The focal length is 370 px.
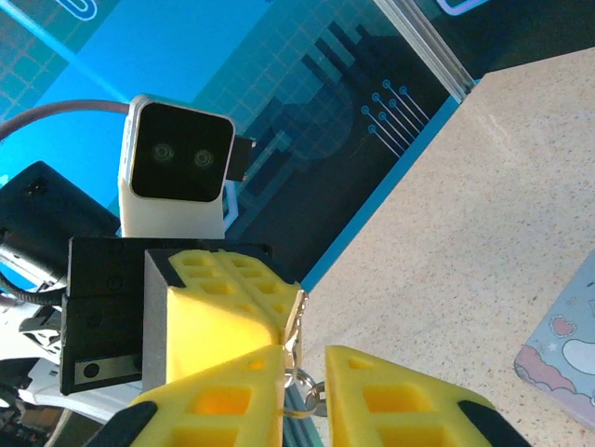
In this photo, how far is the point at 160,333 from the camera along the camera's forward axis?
11.8cm

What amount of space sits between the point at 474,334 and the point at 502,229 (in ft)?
0.487

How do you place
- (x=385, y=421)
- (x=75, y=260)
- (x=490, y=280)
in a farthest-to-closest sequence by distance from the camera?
(x=490, y=280) → (x=75, y=260) → (x=385, y=421)

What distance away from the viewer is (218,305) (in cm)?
11.0

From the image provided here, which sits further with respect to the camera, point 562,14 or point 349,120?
point 349,120

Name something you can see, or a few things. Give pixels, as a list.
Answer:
- small key ring (310, 398)

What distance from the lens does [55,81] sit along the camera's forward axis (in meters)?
0.620

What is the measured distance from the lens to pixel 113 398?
423mm

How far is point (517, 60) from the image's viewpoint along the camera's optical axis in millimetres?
675

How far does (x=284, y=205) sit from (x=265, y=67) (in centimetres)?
27.8

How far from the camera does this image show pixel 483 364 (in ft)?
1.236

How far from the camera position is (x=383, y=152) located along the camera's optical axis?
0.822 metres

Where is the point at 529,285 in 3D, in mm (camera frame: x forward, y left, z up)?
(393, -251, -63)

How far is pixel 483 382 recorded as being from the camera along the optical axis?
365 millimetres

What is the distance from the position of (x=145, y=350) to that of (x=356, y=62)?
0.759m

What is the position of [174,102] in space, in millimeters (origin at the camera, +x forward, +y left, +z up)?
(152, 52, 52)

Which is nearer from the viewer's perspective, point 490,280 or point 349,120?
point 490,280

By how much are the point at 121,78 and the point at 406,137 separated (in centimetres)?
59.7
